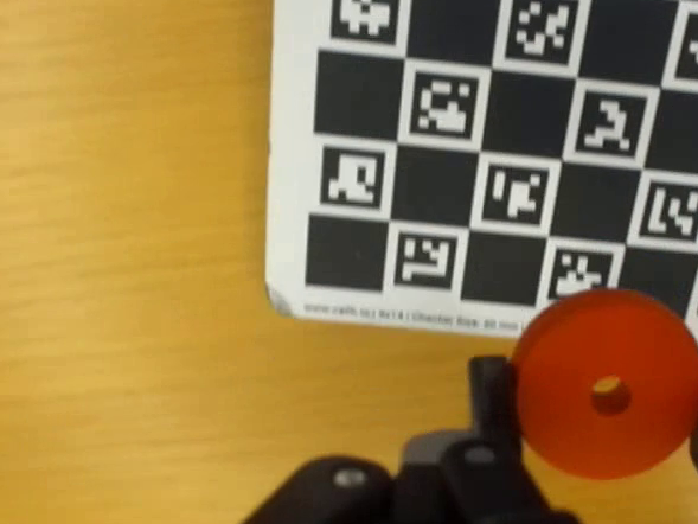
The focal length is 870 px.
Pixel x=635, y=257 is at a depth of 0.215 meters.
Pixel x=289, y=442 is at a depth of 0.250 meters.
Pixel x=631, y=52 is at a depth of 0.196 meters.
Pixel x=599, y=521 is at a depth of 0.251 meters.
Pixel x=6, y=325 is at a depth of 0.245 meters.
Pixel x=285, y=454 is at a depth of 0.252 meters.
